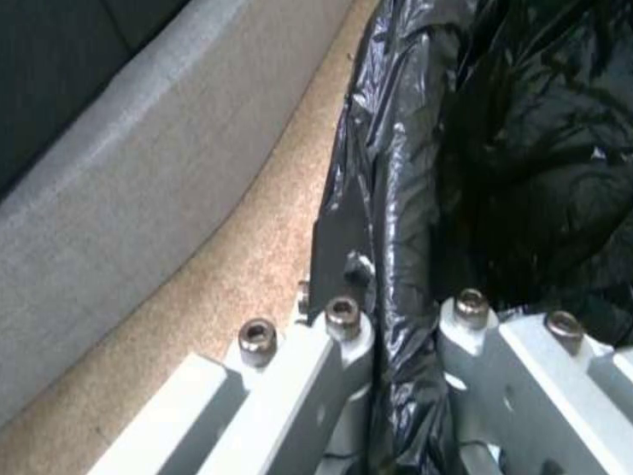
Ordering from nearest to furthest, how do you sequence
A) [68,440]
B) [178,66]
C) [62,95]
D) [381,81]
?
1. [381,81]
2. [62,95]
3. [178,66]
4. [68,440]

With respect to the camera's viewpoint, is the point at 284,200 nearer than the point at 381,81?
No

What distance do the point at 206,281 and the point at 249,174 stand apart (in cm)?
11.1

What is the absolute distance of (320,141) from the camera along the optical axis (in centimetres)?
54.0

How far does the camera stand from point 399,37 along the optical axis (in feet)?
0.417

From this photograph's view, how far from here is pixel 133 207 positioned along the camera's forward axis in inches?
15.55

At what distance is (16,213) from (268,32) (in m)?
0.270

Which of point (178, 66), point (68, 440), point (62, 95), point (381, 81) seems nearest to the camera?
point (381, 81)

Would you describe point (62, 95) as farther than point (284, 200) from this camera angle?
No

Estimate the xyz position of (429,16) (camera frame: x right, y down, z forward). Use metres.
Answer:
(0.035, -0.051, 0.125)

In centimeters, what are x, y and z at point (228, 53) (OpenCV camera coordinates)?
(-8.7, -13.7, 40.6)

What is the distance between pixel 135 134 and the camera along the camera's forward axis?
35.7 centimetres

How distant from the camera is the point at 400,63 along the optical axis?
0.124m

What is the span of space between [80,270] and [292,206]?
0.754 feet

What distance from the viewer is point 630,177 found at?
0.217 meters

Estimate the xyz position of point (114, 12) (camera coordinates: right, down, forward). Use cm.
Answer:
(-16.3, -13.6, 32.9)

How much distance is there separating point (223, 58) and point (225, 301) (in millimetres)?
197

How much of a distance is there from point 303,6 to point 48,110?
299 millimetres

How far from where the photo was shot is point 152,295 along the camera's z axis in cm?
48.9

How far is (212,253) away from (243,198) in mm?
65

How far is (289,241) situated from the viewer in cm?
48.6

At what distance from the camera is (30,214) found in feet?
1.062
